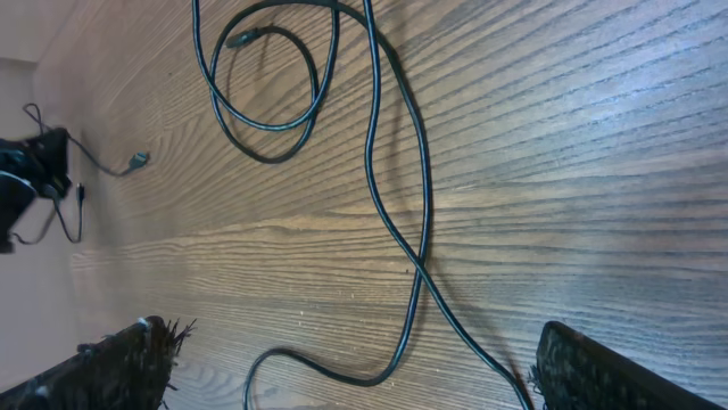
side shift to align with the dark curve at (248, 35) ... 9.9 cm left
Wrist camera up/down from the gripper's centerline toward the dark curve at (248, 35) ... up
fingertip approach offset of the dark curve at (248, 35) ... 27.5 cm
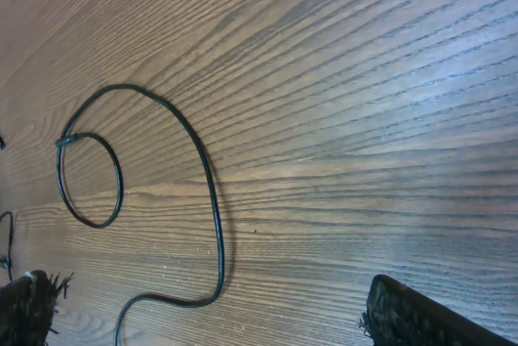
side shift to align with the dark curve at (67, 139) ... 19.0 cm left
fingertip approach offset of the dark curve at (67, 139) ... 30.9 cm
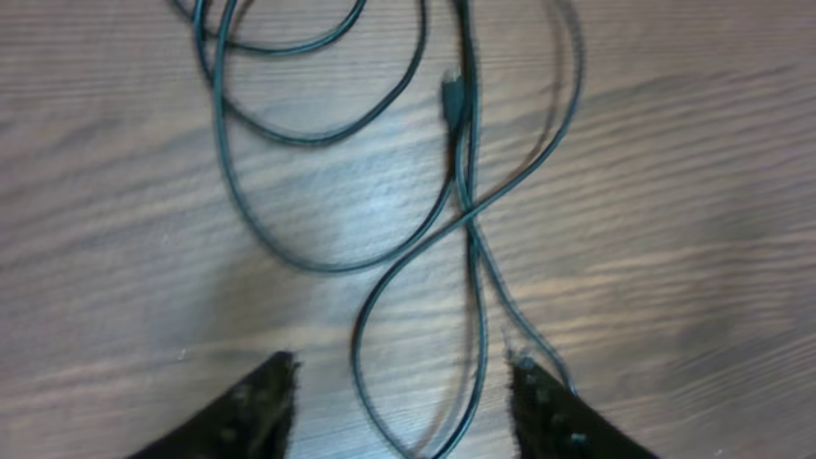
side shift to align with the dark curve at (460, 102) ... 3.1 cm right
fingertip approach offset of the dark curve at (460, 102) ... 18.3 cm
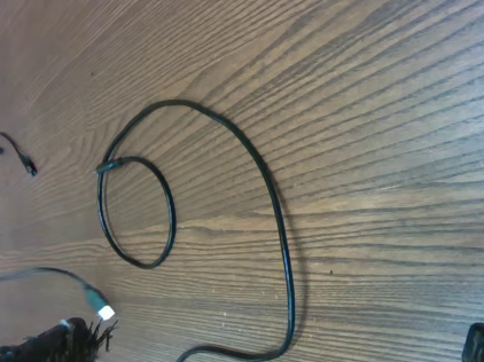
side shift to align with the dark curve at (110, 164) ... 19.0 cm left
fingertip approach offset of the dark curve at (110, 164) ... 30.9 cm
